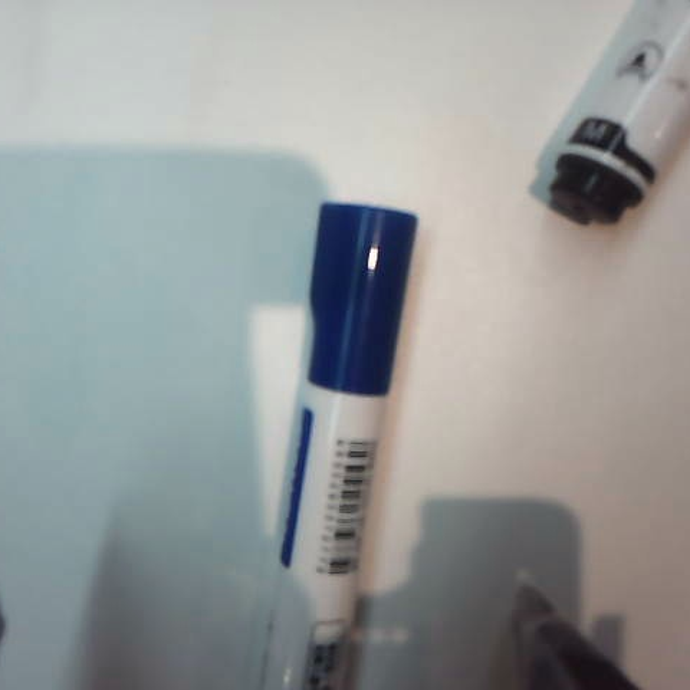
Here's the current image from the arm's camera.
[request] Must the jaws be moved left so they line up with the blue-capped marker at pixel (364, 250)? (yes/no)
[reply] No.
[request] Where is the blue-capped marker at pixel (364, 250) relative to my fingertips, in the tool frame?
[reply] 1.7 centimetres right, then 4.2 centimetres up, then 3.6 centimetres forward.
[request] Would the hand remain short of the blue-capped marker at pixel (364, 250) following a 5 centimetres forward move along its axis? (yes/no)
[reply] No.
